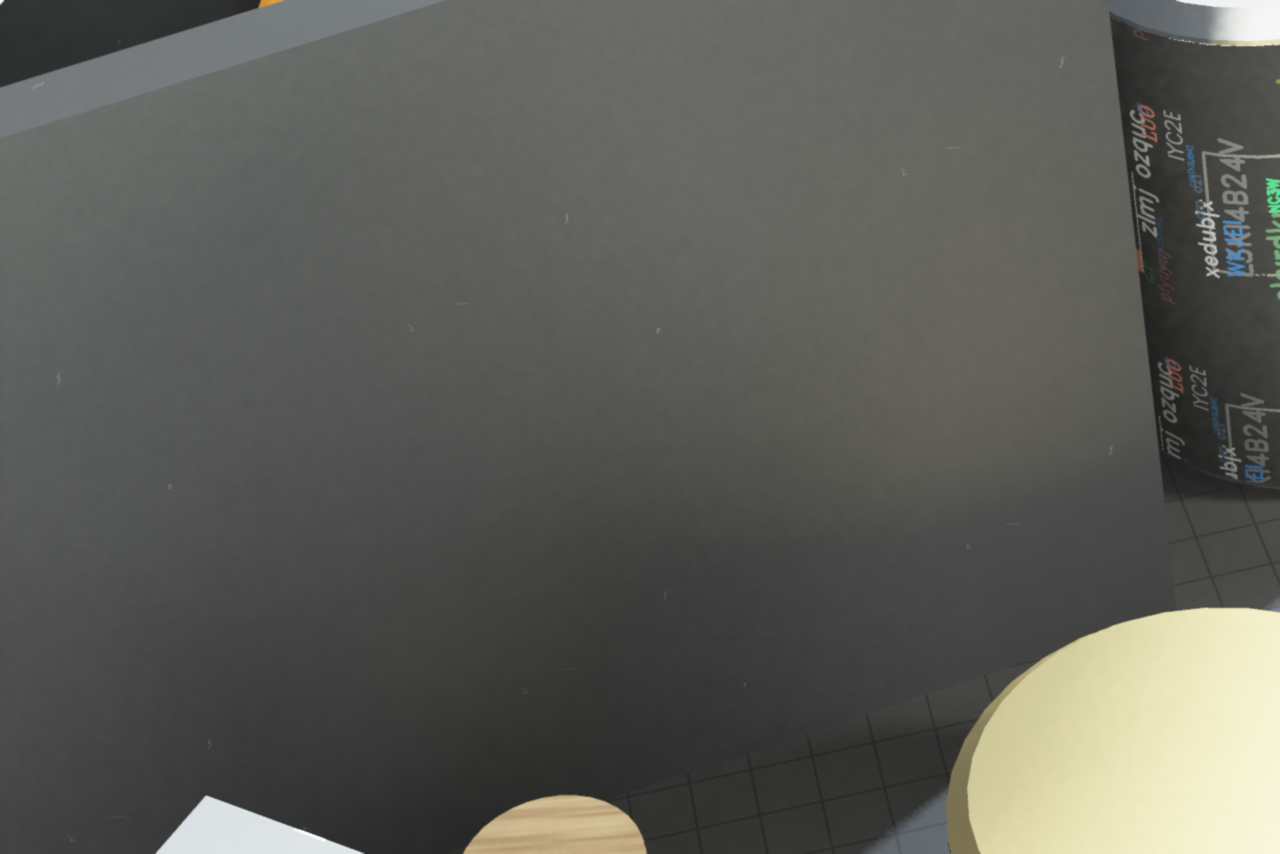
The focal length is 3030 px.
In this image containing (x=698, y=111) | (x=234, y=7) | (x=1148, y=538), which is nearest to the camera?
(x=698, y=111)

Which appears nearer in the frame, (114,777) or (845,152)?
(845,152)

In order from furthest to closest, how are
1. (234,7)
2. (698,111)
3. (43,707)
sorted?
(234,7) > (43,707) > (698,111)

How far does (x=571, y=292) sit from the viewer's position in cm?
48.3

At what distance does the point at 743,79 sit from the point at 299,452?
0.094m

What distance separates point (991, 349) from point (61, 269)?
0.515 ft

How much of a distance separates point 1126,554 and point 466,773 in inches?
4.94

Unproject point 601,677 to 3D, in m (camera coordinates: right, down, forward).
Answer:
(-0.007, 0.044, 0.534)

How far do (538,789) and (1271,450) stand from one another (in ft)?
0.497

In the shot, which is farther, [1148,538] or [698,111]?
[1148,538]

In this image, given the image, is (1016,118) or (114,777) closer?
(1016,118)

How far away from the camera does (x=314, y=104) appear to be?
0.451 m

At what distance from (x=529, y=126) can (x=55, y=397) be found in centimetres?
8.5

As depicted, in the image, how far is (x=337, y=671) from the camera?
51.8cm

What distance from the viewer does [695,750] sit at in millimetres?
551

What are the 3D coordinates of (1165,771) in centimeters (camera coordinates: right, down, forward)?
(8.4, 5.5, 48.5)

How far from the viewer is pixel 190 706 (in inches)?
20.24

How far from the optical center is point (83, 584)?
1.617 feet

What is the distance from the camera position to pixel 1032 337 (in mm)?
512

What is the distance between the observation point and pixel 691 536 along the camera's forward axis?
520 mm

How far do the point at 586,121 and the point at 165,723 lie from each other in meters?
0.131

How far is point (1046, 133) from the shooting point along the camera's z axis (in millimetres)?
488

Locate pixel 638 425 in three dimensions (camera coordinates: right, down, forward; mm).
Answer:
(0, 0, 502)
